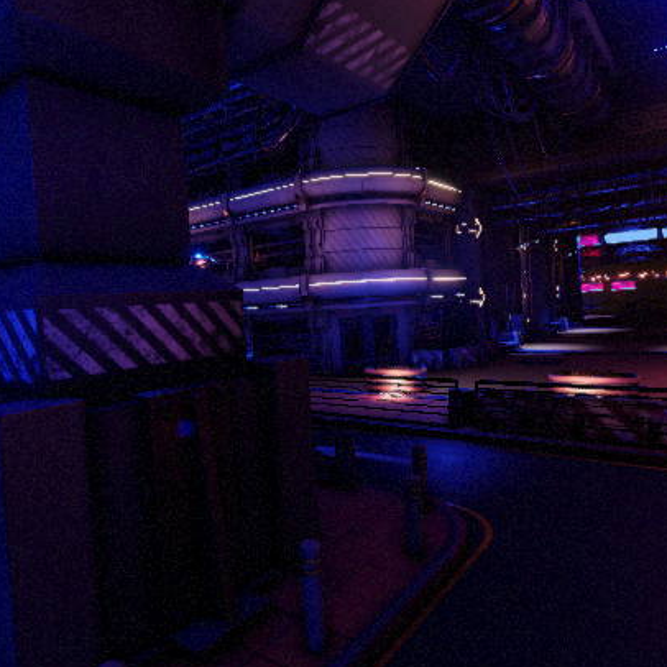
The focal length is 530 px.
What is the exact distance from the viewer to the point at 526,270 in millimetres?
38116

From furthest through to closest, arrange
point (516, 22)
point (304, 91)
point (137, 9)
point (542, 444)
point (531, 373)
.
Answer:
point (531, 373) > point (516, 22) > point (542, 444) > point (304, 91) > point (137, 9)

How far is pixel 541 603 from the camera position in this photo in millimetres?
6332

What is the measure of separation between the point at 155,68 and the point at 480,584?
7.34m

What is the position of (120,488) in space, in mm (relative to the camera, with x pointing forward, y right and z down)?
(4988, -2074, 1499)

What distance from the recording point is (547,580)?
269 inches

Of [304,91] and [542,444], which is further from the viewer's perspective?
[542,444]

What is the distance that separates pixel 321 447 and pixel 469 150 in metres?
21.2

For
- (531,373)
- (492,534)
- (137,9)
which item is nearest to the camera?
(137,9)

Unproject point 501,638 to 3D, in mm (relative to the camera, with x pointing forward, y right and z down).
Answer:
(5726, 1737, 3180)

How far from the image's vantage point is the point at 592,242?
58.4 m

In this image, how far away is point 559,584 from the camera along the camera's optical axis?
265 inches

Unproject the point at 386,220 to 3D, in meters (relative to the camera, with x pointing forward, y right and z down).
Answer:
(24.74, 2.41, -5.30)

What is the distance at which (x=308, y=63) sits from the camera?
28.4 ft

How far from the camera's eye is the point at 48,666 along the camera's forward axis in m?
4.25

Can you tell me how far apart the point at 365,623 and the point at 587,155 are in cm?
2535

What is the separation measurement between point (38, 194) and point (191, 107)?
2.41 m

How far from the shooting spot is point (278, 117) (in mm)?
21633

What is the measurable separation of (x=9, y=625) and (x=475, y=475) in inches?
337

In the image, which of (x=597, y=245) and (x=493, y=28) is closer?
(x=493, y=28)

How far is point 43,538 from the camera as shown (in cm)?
422

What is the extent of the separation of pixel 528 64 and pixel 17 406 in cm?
1806

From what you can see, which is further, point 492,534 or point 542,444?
point 542,444
